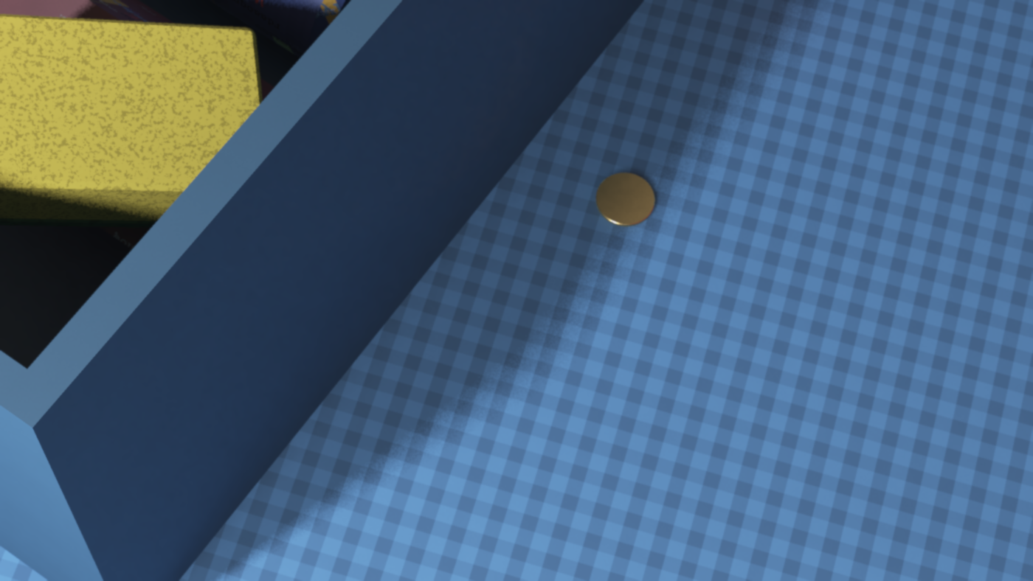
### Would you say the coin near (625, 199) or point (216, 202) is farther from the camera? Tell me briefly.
Probably the coin near (625, 199).

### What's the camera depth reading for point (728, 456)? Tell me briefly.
Roughly 82.7 cm from the viewpoint.

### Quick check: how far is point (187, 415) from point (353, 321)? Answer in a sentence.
I get 12.2 cm.

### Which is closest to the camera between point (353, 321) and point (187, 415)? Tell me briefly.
point (187, 415)

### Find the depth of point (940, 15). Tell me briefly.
92.0 cm from the camera.

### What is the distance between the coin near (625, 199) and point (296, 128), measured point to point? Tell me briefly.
approx 26.3 cm

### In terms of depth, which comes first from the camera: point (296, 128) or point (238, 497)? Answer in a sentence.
It looks like point (296, 128) is nearer.

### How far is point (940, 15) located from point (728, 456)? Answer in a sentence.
My estimate is 23.3 cm.

